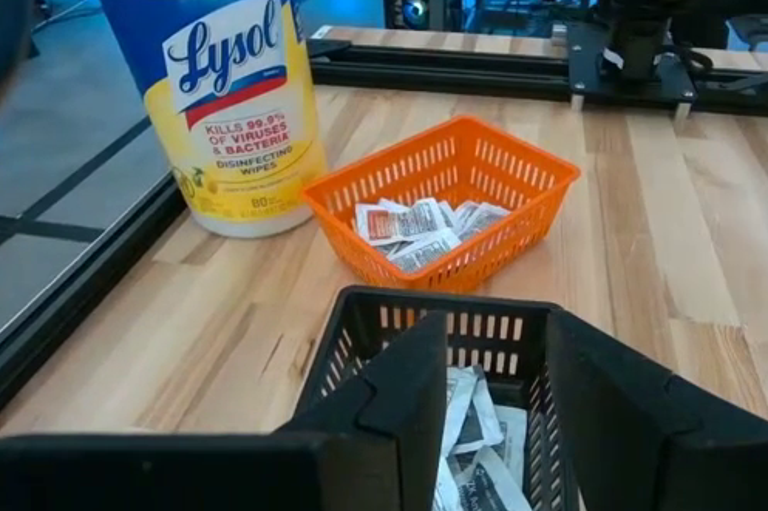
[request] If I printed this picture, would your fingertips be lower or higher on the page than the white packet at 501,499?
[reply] In the picture, the fingertips appear higher than the white packet at 501,499.
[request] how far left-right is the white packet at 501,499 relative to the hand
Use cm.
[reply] About 1.0 cm right, I think.
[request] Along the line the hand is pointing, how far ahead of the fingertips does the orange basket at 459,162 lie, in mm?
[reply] Approx. 312 mm.
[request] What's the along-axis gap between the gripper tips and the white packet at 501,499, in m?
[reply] Around 0.073 m to go.
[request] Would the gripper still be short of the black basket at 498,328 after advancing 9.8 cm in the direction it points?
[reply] Yes.
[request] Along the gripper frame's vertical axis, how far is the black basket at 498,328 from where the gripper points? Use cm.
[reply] You'd move 7.1 cm down.
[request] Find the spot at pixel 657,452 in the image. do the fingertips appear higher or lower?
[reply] The fingertips are higher in the image.
